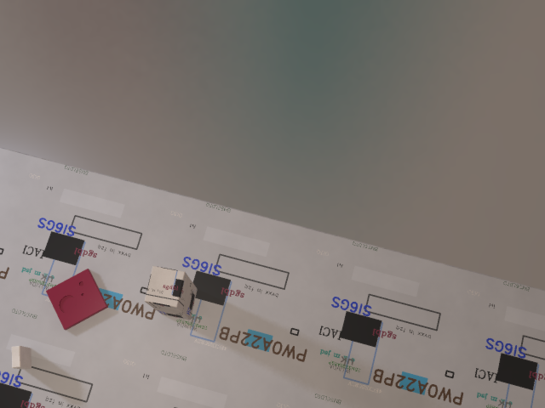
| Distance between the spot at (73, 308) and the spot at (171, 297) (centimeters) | 23.5 |
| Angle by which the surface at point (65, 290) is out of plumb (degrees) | 90 |
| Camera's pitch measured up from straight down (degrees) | 15 |
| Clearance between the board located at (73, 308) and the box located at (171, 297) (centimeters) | 8.7 |
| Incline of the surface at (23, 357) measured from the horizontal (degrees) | 88 |
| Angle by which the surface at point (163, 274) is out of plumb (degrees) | 90 |
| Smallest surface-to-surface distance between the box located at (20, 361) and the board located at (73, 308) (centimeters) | 5.9 |
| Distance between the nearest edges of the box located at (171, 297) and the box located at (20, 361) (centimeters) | 21.0 |
